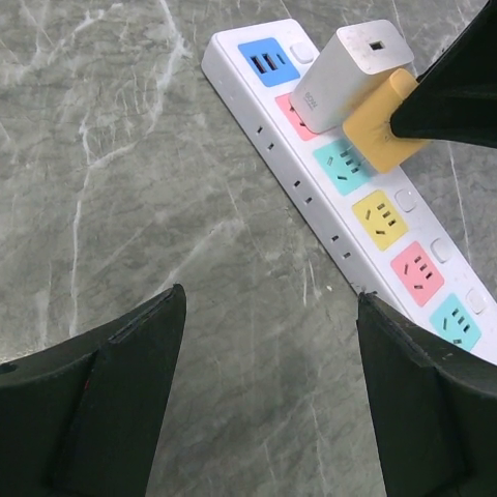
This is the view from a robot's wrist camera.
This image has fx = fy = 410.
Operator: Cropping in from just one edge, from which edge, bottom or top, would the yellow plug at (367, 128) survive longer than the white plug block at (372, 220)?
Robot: bottom
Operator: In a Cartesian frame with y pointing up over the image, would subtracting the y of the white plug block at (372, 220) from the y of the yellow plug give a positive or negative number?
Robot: positive
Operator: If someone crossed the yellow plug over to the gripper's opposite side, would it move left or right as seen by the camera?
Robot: left
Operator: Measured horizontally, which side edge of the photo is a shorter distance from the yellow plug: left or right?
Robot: right
